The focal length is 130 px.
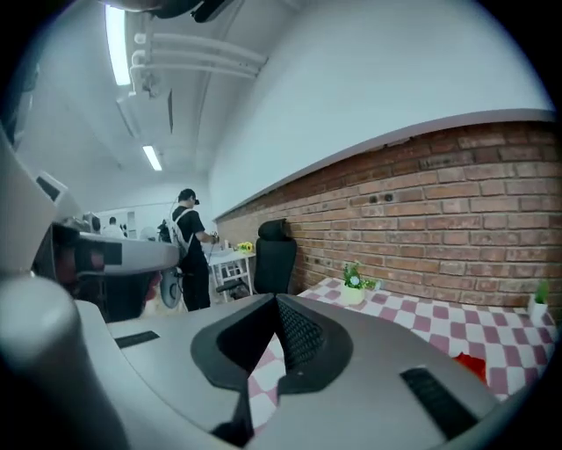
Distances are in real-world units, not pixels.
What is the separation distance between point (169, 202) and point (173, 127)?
92.31 inches

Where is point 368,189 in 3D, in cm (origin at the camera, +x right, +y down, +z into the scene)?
(44.1, -19.7, 55.1)

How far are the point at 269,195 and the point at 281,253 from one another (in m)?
0.61

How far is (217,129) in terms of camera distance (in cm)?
214.4

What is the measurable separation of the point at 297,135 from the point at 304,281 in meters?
1.03

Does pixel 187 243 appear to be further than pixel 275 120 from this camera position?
Yes

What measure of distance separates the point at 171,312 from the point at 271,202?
2.12 meters

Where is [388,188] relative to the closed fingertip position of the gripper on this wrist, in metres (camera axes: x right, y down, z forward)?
(0.503, -0.238, 0.366)

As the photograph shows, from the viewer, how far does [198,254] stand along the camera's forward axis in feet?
4.07

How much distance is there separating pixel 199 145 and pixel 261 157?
260.9 cm

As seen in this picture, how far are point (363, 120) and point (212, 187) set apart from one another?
12.383 ft

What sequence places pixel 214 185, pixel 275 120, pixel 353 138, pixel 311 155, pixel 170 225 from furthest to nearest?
pixel 214 185 → pixel 170 225 → pixel 275 120 → pixel 311 155 → pixel 353 138

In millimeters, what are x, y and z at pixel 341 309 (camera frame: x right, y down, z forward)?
(41, 50, 72)

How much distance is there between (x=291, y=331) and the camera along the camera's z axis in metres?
0.08

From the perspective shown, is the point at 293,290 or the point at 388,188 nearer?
the point at 388,188

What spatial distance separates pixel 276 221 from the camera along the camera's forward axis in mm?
1095

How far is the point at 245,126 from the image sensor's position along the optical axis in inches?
50.10

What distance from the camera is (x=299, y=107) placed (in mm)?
630

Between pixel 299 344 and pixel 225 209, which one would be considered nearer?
pixel 299 344

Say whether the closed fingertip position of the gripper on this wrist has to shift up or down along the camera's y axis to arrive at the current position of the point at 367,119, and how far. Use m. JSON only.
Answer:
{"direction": "up", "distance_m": 0.488}

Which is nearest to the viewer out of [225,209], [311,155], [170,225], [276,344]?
[276,344]

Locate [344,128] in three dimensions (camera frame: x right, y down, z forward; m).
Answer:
(0.297, -0.444, 0.460)

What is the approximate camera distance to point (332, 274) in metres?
0.78

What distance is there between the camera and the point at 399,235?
1.497 ft

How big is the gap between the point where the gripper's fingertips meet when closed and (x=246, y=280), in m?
2.16

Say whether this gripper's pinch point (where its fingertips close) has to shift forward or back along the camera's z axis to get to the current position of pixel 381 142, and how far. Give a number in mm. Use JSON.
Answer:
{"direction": "forward", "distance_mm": 294}

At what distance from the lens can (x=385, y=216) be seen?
1.655 feet
